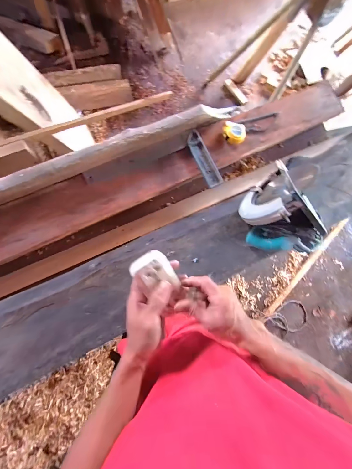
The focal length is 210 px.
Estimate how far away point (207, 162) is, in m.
0.61
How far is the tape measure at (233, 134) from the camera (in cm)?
63.4
